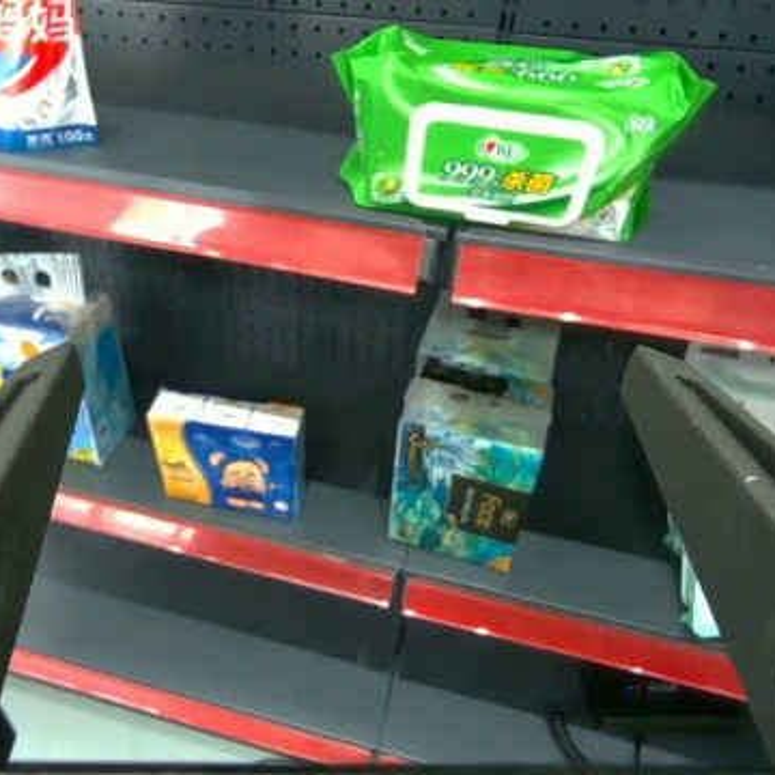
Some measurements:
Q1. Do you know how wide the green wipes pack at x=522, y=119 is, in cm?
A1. 10.9 cm

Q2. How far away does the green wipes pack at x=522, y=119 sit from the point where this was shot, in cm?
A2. 41.9 cm

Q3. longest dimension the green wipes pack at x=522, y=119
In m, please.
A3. 0.188 m

